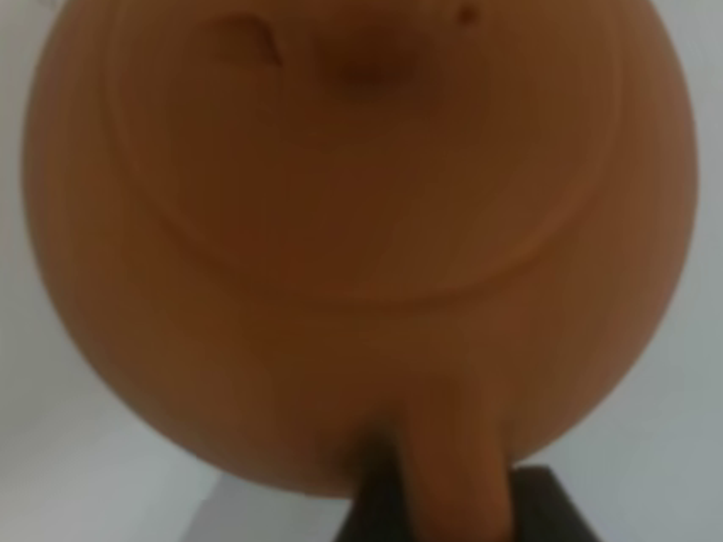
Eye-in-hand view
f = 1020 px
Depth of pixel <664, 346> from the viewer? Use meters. around 0.331 meters
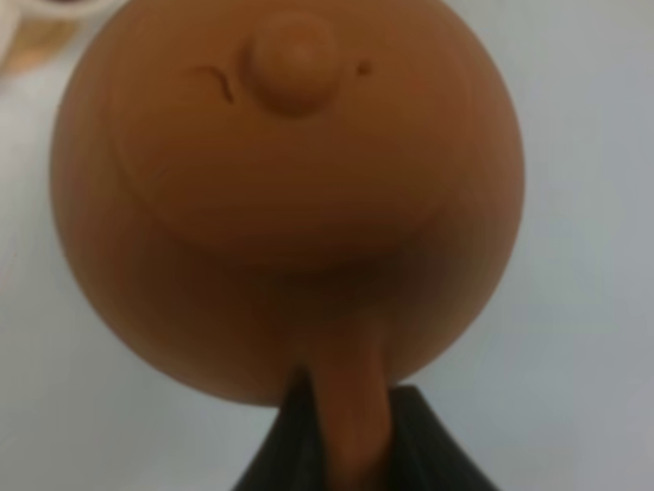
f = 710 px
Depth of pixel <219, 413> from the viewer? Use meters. around 0.336 meters
